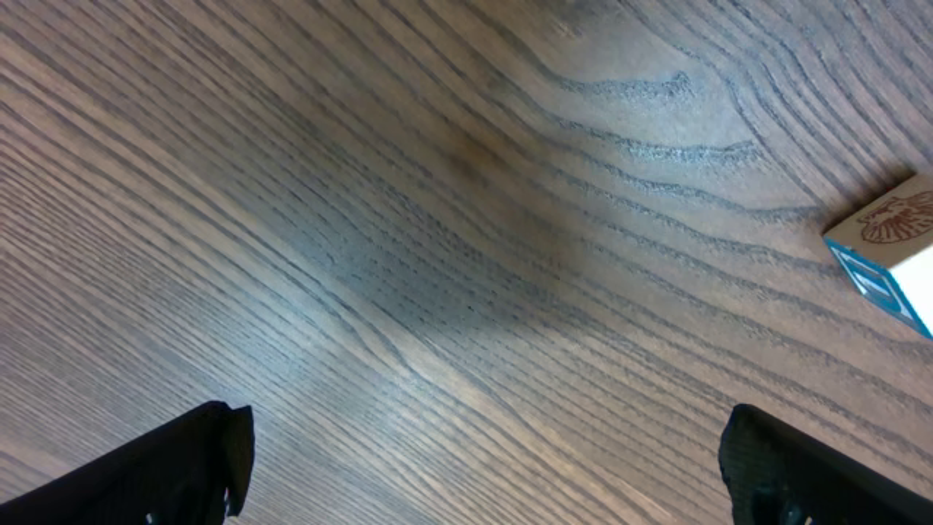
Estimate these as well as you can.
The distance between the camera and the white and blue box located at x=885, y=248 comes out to 12.6 centimetres.
